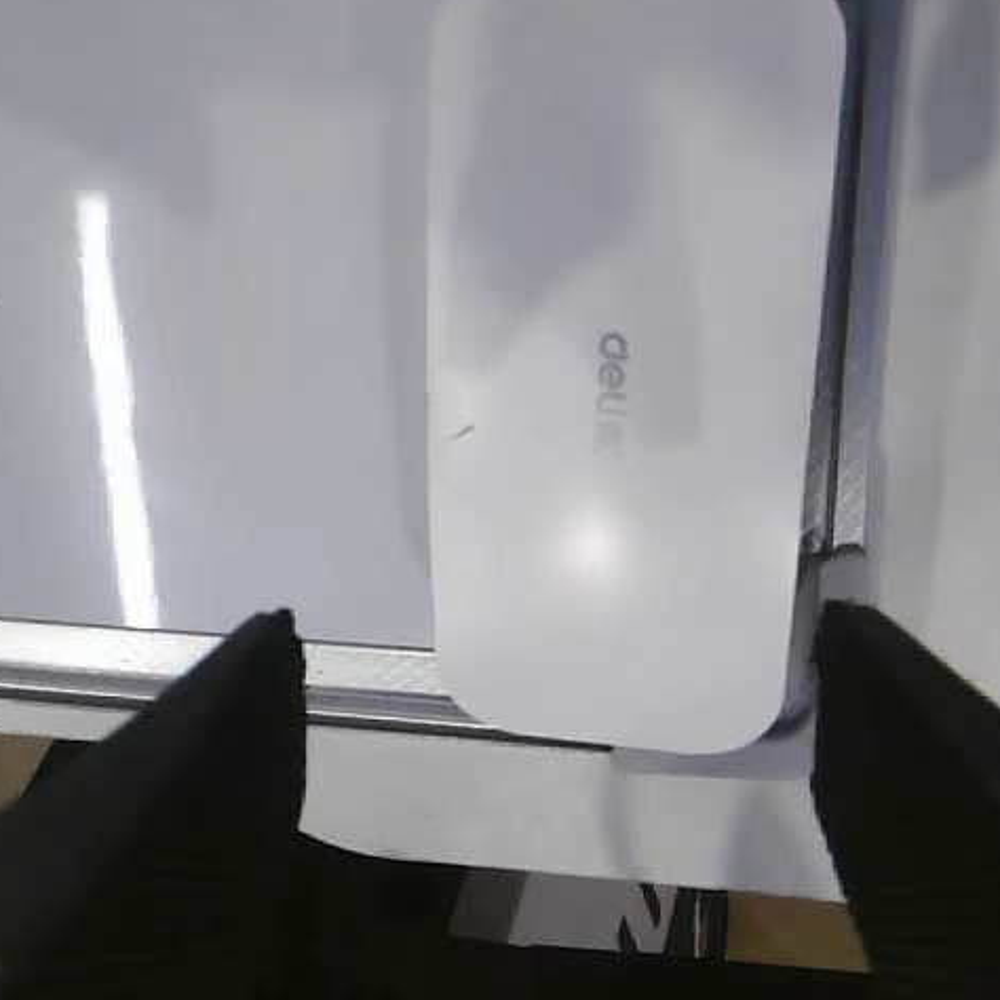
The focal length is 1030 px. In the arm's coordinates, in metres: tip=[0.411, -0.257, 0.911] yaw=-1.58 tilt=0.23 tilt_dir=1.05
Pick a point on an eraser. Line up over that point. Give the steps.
Eraser: at (625, 370)
Spot straight below the gripper: (609, 515)
Offset right in the image ≈ 0.003 m
Offset up in the image ≈ 0.025 m
Image right, in the arm's axes = (cos(yaw), sin(yaw)) = (cos(-1.58), sin(-1.58)) = (-0.009, -1.000)
Image up, in the arm's axes = (-sin(yaw), cos(yaw)) = (1.000, -0.009)
Move = offset right × image right + offset up × image up = 0.003 × (-0.009, -1.000) + 0.025 × (1.000, -0.009) = (0.025, -0.003) m
Target = tip + move = (0.411, -0.257) + (0.025, -0.003) = (0.436, -0.260) m
Distance to move = √(0.025² + (-0.003)²) = 0.025 m
Lined up to begin with (within 0.02 m)? 0.025 ≥ 0.02, so no
